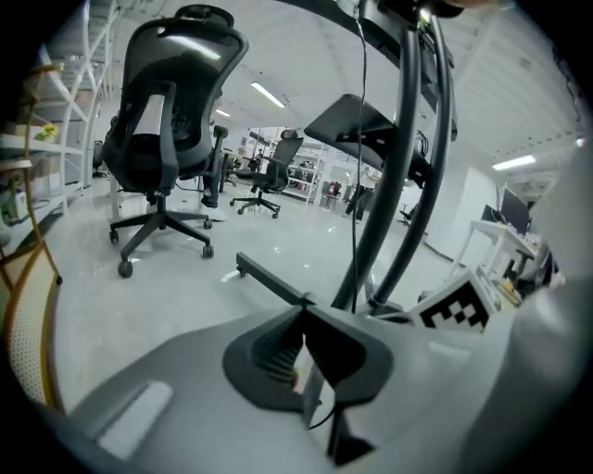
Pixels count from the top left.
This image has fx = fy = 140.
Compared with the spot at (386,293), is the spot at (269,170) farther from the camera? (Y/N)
Y
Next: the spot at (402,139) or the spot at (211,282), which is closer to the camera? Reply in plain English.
Closer: the spot at (402,139)
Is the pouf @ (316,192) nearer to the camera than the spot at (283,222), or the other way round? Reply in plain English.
I can't find the pouf in this picture.
